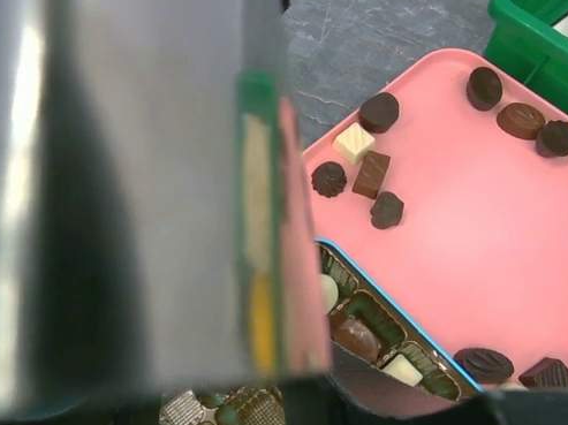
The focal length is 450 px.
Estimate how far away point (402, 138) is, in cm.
37.9
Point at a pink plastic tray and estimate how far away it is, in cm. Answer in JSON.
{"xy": [489, 260], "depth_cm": 33.6}
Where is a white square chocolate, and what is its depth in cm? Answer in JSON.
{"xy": [353, 144], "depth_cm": 36.7}
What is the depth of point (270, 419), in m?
0.303
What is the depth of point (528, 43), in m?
0.341
